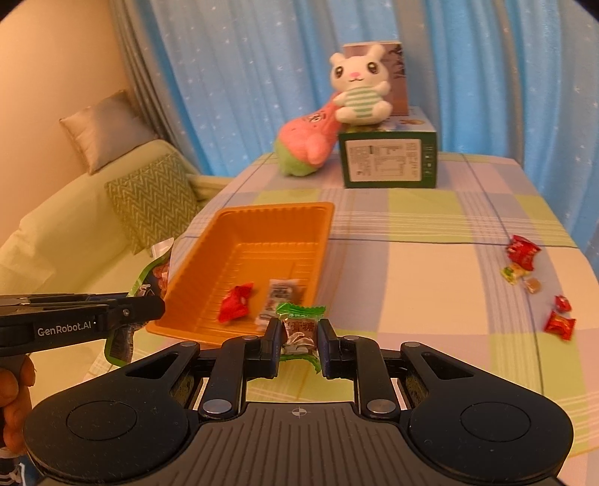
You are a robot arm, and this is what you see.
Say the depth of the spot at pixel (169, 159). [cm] About 120.9 cm.
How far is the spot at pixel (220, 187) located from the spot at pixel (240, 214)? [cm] About 86.4 cm.
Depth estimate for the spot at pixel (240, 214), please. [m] About 0.491 m.
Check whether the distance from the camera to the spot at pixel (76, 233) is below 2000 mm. Yep.
